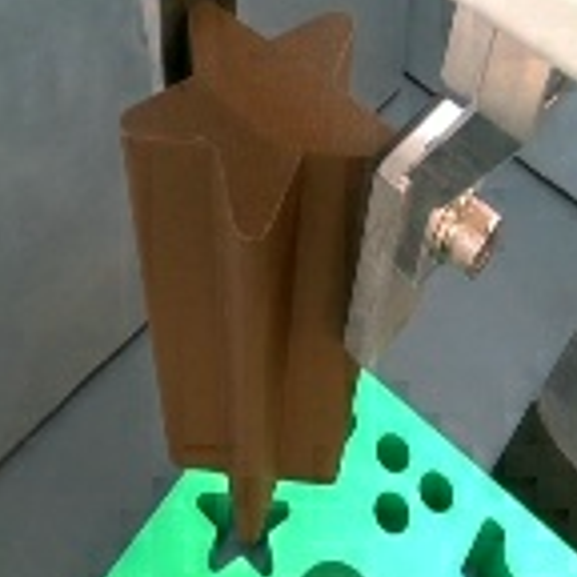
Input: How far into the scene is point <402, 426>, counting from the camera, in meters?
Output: 0.411 meters or so.
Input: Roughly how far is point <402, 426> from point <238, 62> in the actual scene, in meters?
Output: ~0.306 meters
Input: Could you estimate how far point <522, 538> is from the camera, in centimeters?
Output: Looks like 38.0 centimeters.
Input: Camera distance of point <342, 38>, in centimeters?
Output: Roughly 14.6 centimeters from the viewpoint.
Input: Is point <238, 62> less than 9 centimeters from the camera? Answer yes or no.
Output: No.
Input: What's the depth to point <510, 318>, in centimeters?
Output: About 53.3 centimeters from the camera.
